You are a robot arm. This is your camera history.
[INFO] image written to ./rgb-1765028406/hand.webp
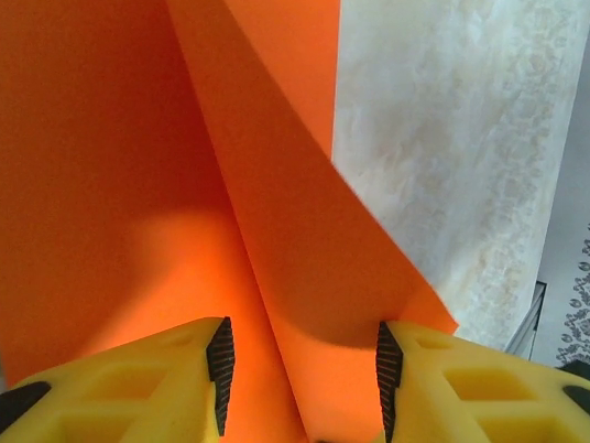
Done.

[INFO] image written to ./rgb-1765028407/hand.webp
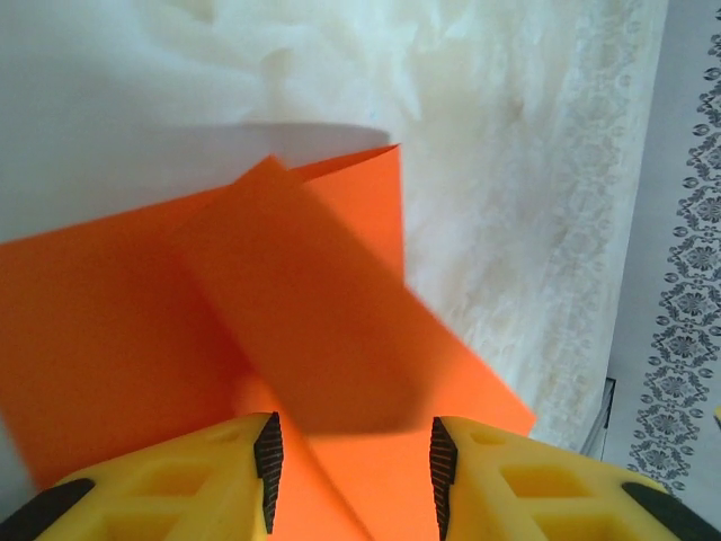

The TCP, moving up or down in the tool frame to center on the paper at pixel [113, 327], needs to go 32 millimetres up.
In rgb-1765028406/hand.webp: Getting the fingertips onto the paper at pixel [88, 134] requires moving 42 millimetres to the left, 43 millimetres up and 10 millimetres forward.
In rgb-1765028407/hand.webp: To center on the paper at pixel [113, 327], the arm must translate left.
